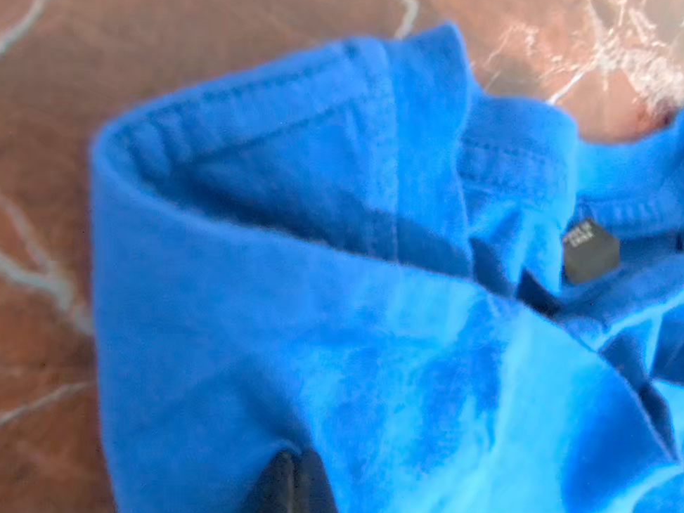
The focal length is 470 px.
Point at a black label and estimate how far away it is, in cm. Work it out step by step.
Location: (590, 247)
Edges: (590, 220), (592, 279)
Apparent size = sqrt((592 - 590)^2 + (279 - 220)^2) = 59 px
Physical size ≈ 1.6 cm
Distance = focal length * physical size / apparent size = 470 * 1.6 / 59 = 12.7 cm
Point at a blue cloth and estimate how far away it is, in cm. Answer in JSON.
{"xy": [332, 205], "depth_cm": 8.9}
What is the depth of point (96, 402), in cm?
7.8
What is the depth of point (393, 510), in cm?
10.2
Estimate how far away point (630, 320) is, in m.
0.133
